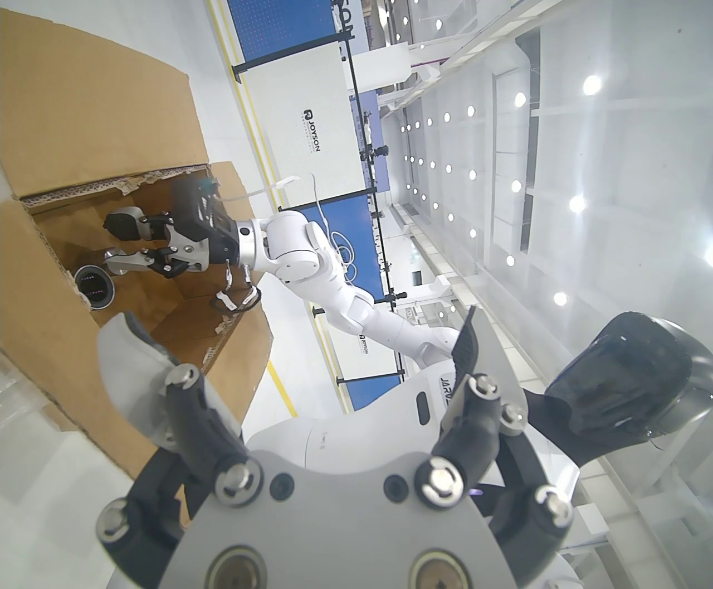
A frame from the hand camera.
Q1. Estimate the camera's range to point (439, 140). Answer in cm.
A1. 721.2 cm

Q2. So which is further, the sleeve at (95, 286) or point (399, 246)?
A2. Point (399, 246)

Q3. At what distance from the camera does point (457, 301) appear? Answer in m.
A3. 6.867 m

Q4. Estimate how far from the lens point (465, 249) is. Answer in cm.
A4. 715.8 cm

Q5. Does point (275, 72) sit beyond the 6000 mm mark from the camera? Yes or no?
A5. No

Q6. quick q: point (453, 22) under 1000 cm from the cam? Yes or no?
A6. Yes

